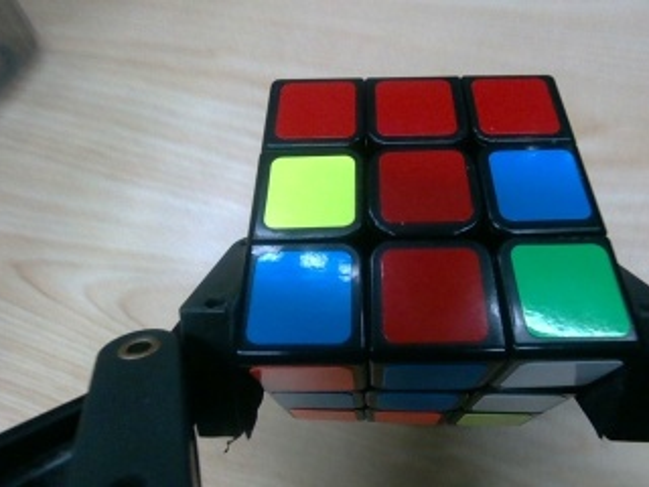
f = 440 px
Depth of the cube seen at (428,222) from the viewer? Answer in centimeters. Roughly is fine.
Close to 6 cm.
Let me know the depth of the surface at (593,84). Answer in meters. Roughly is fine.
Maybe 0.19 m.
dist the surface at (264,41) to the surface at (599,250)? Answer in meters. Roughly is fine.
Straight line: 0.21 m.
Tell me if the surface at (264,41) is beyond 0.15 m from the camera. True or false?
True.
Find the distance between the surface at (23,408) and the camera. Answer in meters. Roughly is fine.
About 0.15 m.
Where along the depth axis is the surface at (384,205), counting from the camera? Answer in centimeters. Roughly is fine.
About 7 cm.
